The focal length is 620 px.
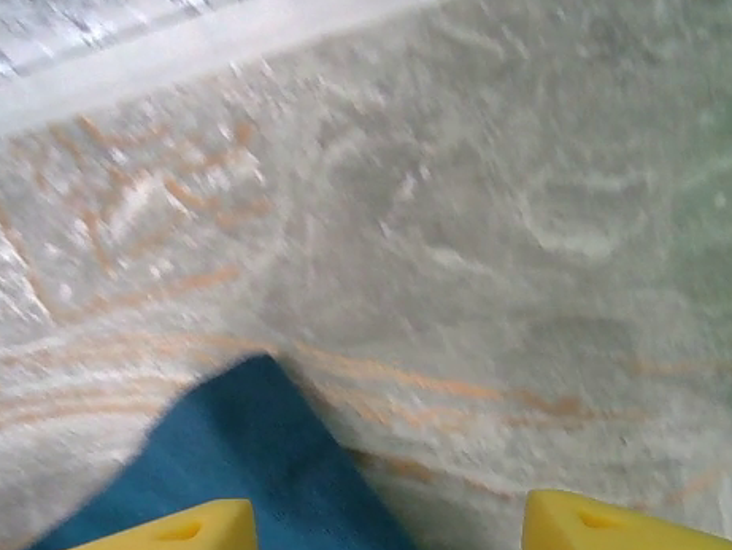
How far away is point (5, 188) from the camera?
0.558 feet

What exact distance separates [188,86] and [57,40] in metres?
0.057

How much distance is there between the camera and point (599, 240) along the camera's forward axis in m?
0.123

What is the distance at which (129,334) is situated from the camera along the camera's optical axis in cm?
15.2

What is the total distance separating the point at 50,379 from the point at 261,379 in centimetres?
6.0

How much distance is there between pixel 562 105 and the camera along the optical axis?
0.130 metres

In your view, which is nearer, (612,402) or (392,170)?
(612,402)

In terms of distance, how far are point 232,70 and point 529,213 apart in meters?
0.081

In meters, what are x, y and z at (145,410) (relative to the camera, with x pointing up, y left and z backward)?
(-0.032, 0.052, -0.147)

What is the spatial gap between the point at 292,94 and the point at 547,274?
7.3 centimetres

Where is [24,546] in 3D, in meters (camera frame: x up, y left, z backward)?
(-0.067, 0.084, -0.151)

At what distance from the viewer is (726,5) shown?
123 mm

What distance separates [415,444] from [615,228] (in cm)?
6.0

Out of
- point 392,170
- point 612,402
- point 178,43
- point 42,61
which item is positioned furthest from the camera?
point 42,61

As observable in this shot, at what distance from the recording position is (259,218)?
0.480 ft

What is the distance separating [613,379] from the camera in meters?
0.119

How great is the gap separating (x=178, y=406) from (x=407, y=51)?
0.096 metres

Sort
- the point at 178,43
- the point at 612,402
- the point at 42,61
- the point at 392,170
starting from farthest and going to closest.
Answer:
the point at 42,61 > the point at 178,43 > the point at 392,170 > the point at 612,402

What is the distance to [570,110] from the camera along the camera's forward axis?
0.129 meters

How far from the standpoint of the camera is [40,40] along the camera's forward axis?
0.599ft

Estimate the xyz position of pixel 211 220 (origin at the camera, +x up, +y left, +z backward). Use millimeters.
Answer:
(13, 37, -150)

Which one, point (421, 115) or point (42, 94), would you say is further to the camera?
point (42, 94)

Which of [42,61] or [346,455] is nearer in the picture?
[346,455]
